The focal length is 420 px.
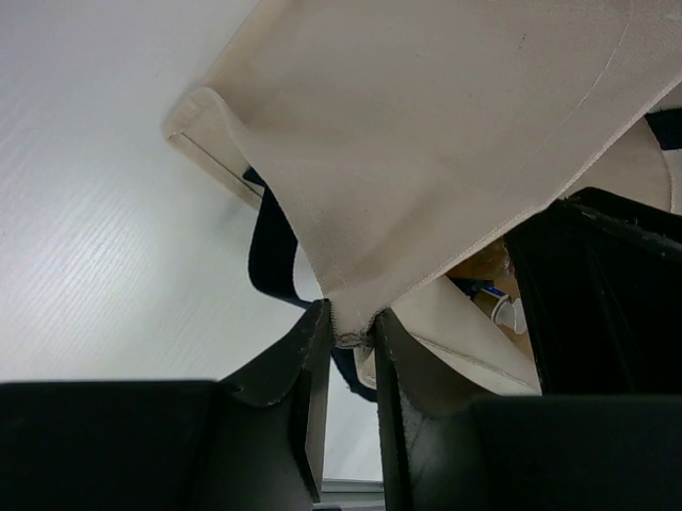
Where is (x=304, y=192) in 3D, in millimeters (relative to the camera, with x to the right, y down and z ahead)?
(-16, -25, 162)

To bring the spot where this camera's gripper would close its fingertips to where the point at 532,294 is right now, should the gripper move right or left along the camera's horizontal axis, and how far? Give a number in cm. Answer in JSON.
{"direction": "right", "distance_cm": 6.2}

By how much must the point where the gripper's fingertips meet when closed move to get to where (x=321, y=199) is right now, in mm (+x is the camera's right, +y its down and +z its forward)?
(-10, -41, 9)

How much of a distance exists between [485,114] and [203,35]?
0.636 ft

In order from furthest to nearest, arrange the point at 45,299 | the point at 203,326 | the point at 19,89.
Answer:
the point at 203,326
the point at 45,299
the point at 19,89

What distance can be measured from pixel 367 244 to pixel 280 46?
0.632ft

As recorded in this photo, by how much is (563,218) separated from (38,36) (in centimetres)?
25.9

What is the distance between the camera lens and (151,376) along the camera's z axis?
1.087 ft

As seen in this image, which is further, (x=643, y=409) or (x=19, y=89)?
(x=19, y=89)

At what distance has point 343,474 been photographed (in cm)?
61.0

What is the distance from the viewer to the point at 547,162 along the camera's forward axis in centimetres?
13.3

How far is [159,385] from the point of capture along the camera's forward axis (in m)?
0.035

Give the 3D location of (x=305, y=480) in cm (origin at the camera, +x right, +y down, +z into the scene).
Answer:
(-1.0, 5.3, 9.8)

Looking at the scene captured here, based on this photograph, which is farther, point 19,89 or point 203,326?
point 203,326

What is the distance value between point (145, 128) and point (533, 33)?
221 millimetres

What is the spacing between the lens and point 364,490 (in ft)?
2.229

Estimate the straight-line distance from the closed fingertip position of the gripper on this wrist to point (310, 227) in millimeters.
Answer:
33

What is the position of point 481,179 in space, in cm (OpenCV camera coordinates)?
(4.7, -2.7, 14.6)

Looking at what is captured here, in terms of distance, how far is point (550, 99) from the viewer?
14.1cm

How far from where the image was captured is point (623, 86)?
12.7 cm

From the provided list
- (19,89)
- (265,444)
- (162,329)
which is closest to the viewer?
(265,444)

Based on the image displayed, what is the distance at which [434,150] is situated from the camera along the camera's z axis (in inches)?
6.45

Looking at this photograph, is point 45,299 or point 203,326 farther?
point 203,326

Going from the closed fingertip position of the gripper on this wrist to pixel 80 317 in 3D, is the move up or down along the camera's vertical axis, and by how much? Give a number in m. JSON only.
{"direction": "down", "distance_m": 0.022}

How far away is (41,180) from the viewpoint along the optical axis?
0.765 feet

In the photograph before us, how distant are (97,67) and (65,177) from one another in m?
0.065

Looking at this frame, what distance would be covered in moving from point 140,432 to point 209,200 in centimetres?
29.1
